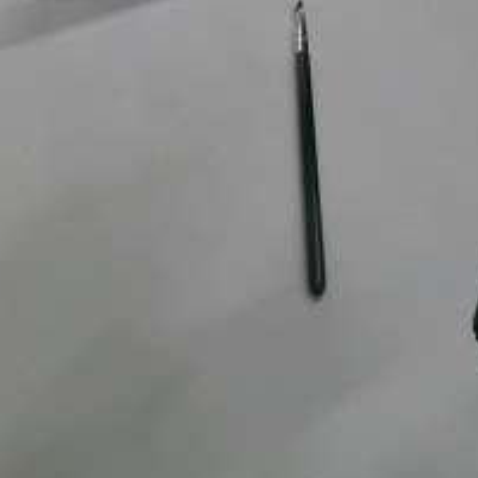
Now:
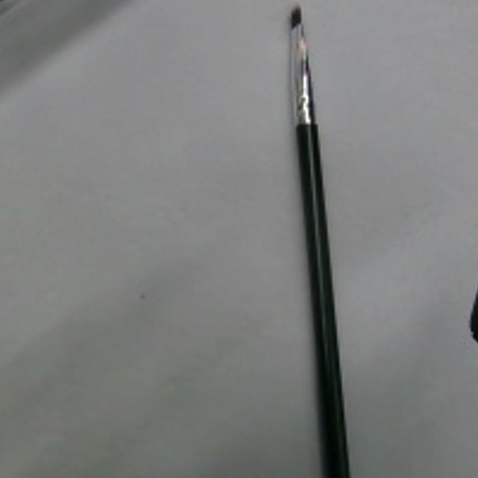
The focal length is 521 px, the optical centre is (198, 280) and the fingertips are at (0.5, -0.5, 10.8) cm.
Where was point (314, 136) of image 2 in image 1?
[306, 61]
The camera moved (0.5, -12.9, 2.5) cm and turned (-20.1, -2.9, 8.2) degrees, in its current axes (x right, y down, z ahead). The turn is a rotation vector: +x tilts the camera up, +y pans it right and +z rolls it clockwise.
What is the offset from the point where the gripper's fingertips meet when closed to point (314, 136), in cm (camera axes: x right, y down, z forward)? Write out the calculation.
In image 1: (306, 61)
Lens distortion: small
Corrected for the turn = (306, 61) rotated by (20.1, 2.9, -8.2) degrees = (310, -230)
Shift in y = -230 - 136 = -366 px
Pixels from centre = -230 - 280 = -510 px
Depth = (focal length · move down - pixels from centre · move ahead) / shift = (521 · (-12.9) - (-510) · 2.5) / (-366) = (-6720.9 - (-1275)) / (-366) = -5445.9 / (-366) = 14.9 cm
Right of the camera = (x - centre x) · depth / focal length = (314 - 198) · 14.9 / 521 = 3.3 cm
Down from the camera = (y - centre y) · depth / focal length = (136 - 280) · 14.9 / 521 = -4.1 cm
Offset = (right, down, depth) - fingertips = (3.3, -4.1, 14.9) - (0.5, -0.5, 10.8) = (2.8, -3.6, 4.1) cm
Between the fingers? no
